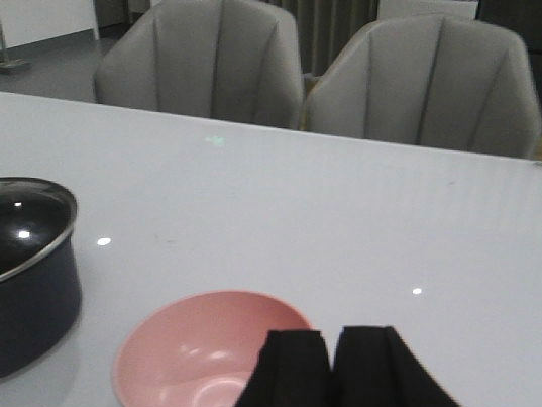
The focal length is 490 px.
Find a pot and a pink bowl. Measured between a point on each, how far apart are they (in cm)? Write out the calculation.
Pot: pixel (38, 277), depth ≈ 36.3 cm
Pink bowl: pixel (185, 366), depth ≈ 37.6 cm
Offset in the image plane ≈ 12.3 cm
Depth offset = 37.6 - 36.3 = 1.3 cm
Total distance = √(offset in the image plane² + depth offset²) = √(12.3² + 1.3²) = 12.4 cm
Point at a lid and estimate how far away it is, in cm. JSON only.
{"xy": [36, 207], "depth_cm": 45.0}
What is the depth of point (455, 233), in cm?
59.5
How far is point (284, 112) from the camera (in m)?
1.028
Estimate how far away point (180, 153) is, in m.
0.769
